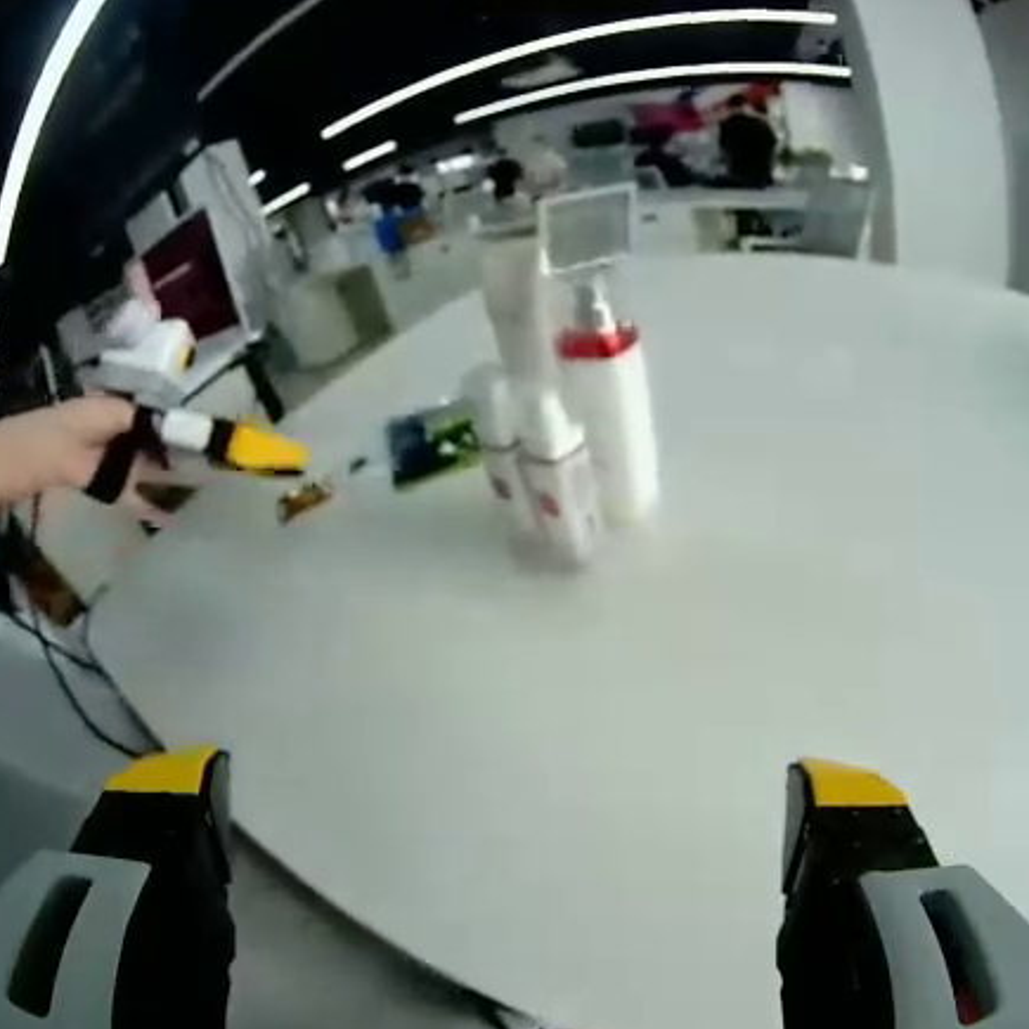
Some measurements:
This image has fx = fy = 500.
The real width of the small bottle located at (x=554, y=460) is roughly 3.6 cm.
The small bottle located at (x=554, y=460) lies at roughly 24.9 cm from the camera.
